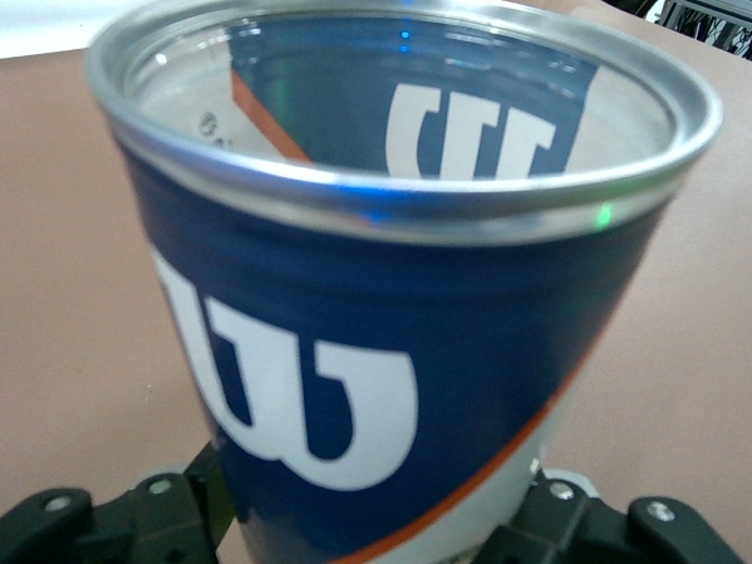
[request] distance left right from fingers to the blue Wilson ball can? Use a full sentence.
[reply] The arm's lateral step to align the jaws with the blue Wilson ball can is 1.0 centimeters right.
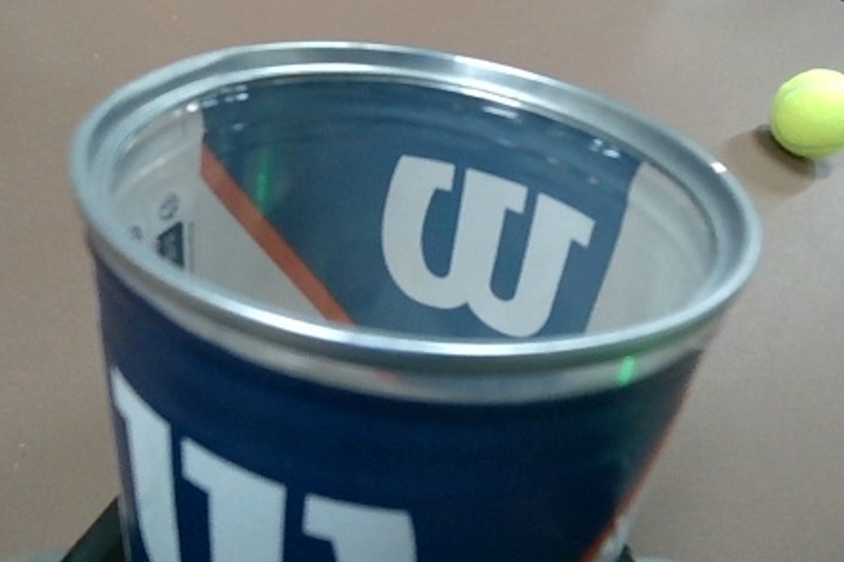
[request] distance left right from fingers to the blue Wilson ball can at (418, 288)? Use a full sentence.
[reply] The arm's lateral step to align the jaws with the blue Wilson ball can is 1.1 centimeters right.
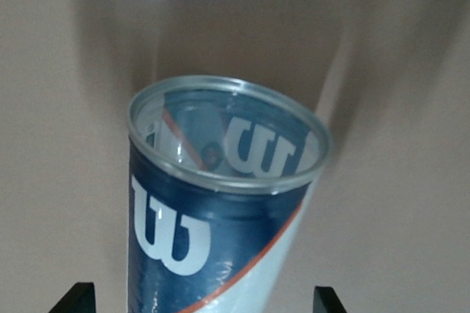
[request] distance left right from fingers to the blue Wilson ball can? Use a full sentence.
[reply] The arm's lateral step to align the jaws with the blue Wilson ball can is 1.0 centimeters right.
